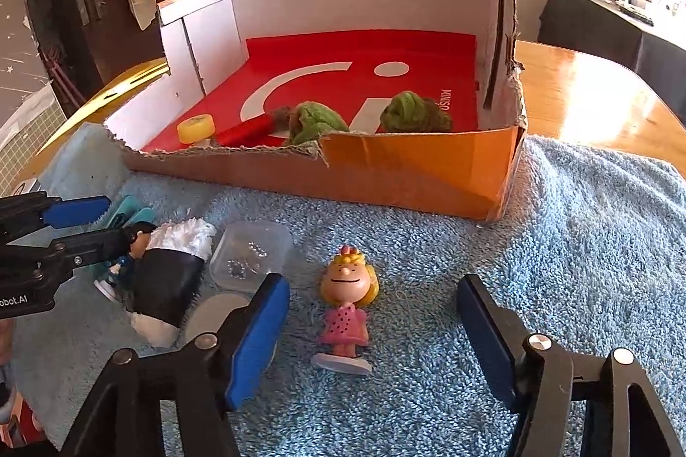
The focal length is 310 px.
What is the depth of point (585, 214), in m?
0.139
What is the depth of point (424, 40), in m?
0.267
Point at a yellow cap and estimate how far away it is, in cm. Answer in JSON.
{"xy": [196, 129], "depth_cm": 19.4}
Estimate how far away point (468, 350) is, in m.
0.102
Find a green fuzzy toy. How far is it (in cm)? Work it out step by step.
Location: (411, 113)
Edge pixels: (382, 112), (444, 111)
Span in the image = √((444 - 382)² + (112 - 111)²) = 62 px
Real span ≈ 3.4 cm
Distance from the camera = focal length · real span / span in the image = 310 · 3.4 / 62 = 17.0 cm
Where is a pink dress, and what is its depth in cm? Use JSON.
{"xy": [346, 322], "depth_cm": 10.4}
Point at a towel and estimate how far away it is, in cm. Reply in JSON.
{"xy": [605, 254], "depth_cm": 12.1}
